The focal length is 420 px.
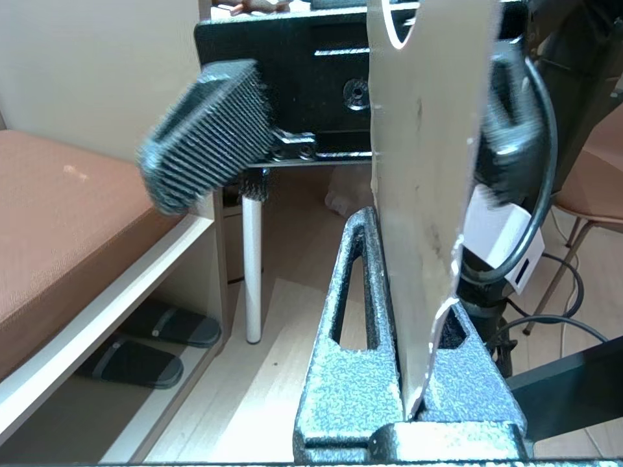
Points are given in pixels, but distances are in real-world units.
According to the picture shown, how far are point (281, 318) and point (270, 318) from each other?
0.114 feet

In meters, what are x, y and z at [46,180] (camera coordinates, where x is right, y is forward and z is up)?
(-0.484, 0.803, 0.096)

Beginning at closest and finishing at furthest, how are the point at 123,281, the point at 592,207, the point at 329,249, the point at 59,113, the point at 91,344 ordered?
the point at 91,344 → the point at 123,281 → the point at 59,113 → the point at 592,207 → the point at 329,249

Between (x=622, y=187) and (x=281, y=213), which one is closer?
(x=622, y=187)

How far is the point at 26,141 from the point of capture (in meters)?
0.92

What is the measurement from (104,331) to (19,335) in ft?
0.37

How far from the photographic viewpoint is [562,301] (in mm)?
1320

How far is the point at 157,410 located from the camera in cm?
95.0

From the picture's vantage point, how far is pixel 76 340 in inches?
25.51

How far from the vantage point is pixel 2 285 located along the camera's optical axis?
23.50 inches

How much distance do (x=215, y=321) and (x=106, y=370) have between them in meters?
0.27

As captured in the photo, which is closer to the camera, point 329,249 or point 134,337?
point 134,337

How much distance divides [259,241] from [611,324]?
4.148ft

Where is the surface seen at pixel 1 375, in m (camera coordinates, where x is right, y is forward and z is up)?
(-0.407, 0.576, -0.188)

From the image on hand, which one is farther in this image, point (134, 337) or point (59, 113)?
point (134, 337)

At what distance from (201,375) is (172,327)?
0.470 ft

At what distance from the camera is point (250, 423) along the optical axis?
3.311 feet

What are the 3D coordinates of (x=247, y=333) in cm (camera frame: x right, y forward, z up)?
(-17.5, 117.1, -27.7)

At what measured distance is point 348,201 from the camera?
1669mm

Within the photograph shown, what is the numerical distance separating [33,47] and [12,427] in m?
0.66

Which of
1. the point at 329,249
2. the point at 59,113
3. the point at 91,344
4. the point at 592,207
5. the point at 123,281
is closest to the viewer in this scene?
the point at 91,344

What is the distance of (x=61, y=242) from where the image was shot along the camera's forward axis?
67.6 cm

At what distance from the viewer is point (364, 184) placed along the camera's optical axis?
1.58m
